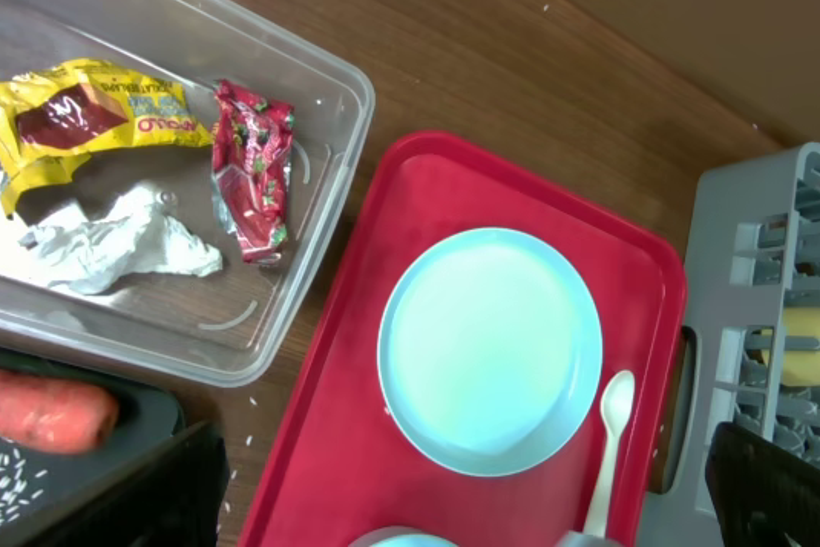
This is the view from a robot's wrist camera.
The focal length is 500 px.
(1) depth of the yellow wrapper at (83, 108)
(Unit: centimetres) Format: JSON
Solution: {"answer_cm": 26.9}
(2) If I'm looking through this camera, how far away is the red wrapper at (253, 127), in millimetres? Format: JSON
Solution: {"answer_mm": 329}
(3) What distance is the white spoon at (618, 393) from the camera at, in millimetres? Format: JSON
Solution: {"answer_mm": 425}
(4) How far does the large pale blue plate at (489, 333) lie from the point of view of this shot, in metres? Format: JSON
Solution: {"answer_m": 0.394}
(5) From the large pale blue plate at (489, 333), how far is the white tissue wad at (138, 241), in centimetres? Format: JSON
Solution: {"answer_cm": 24.6}
